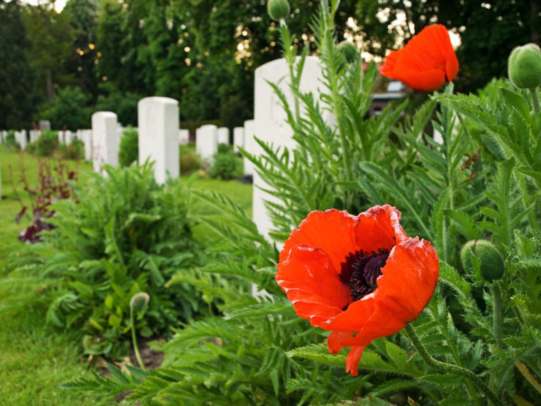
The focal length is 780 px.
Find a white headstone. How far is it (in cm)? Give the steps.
Pixel: (277, 122)
Opposite edges: (259, 231), (298, 58)
Apparent size = √((298 − 259)² + (231 − 58)²) = 177 px
Real size ≈ 77.5 cm
Distance = focal length × real size / apparent size = 780 × 77.5 / 177 = 341.5 cm
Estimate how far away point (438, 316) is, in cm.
156.0
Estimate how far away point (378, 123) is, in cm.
202.7
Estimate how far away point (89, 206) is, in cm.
396.7
